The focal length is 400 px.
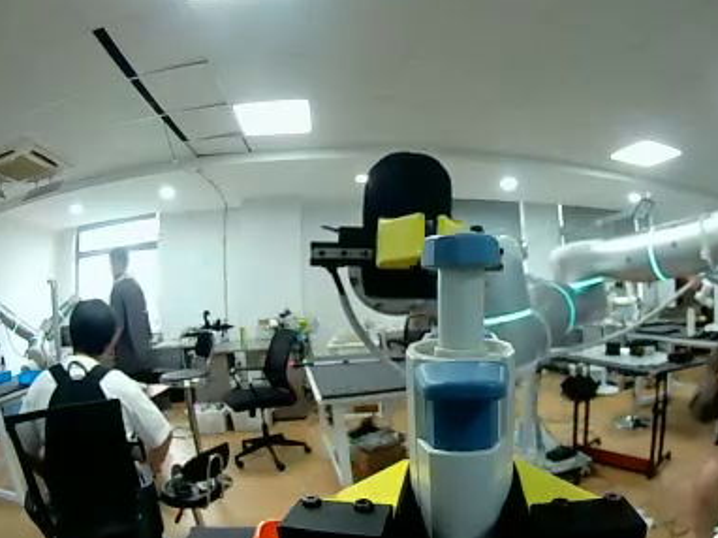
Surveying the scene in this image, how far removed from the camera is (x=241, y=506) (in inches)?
79.73

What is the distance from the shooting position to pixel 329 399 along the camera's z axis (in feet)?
5.578

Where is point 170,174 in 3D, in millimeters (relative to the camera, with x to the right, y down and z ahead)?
(-2005, -1003, 3754)

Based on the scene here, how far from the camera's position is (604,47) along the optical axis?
184.9 cm

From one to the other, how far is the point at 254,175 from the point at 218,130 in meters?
1.059

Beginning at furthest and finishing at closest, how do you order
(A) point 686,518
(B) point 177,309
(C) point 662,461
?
(B) point 177,309, (C) point 662,461, (A) point 686,518

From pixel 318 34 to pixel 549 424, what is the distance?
3.415 m

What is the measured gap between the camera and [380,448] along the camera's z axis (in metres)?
2.178

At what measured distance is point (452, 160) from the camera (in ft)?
13.208

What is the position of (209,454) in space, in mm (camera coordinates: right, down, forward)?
(-673, 738, 1481)

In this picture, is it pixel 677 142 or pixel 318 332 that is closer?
pixel 677 142

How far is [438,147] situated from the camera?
394.0 centimetres

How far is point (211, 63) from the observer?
2.164 metres

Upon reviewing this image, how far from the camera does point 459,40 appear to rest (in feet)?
6.766

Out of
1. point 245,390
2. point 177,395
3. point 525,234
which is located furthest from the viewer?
point 525,234

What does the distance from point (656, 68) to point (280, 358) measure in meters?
3.425

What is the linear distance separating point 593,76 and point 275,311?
173.82 inches

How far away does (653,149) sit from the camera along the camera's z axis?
3266mm

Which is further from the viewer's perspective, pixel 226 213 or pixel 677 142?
pixel 226 213

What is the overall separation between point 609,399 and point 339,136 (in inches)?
149.23

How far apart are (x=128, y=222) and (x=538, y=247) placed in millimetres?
6251

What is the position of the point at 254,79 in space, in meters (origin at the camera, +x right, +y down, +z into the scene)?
(-0.776, -1.285, 2.470)

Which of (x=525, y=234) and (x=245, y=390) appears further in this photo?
(x=525, y=234)
